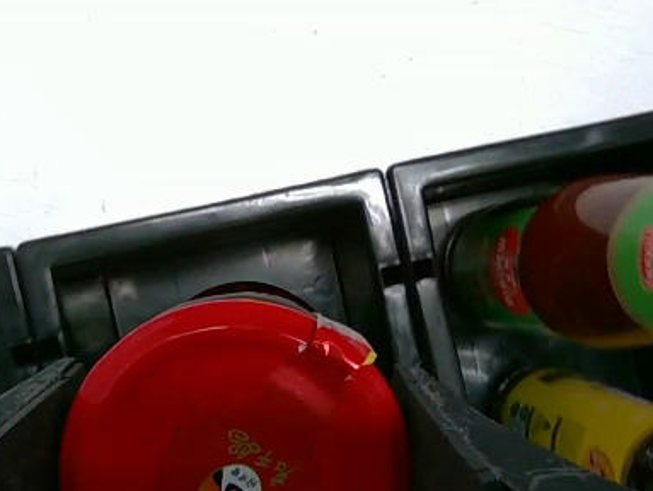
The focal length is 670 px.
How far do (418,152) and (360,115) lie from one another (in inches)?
1.18

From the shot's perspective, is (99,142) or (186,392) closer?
(186,392)

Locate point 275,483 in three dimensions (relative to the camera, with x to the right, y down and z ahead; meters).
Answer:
(-0.009, 0.043, 0.118)

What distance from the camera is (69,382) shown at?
12.6 centimetres

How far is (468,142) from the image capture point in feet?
0.996

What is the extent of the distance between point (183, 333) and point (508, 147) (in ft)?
0.466

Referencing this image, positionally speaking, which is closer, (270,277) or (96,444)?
(96,444)

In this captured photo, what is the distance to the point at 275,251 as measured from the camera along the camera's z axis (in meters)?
0.289

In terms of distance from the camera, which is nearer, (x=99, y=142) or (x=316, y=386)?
(x=316, y=386)

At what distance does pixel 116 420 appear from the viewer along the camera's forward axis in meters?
0.116

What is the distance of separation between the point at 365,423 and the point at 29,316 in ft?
0.431

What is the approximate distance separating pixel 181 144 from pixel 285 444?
7.74 inches

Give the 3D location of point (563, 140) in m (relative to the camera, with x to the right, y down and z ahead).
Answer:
(0.075, -0.033, 0.225)

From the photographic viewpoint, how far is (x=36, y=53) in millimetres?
284

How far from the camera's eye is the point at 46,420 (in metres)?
0.113

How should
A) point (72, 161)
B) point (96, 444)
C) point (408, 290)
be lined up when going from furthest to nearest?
point (72, 161) > point (408, 290) > point (96, 444)

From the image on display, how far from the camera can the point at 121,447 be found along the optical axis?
0.379 feet

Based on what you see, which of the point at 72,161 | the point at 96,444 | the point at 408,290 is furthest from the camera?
the point at 72,161

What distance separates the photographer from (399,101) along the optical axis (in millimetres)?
301

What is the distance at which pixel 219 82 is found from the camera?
29.2 cm

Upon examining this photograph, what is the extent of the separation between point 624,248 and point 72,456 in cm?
13.4

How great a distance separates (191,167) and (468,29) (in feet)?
0.441

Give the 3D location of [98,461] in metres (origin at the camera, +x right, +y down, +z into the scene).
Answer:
(-0.041, 0.039, 0.115)
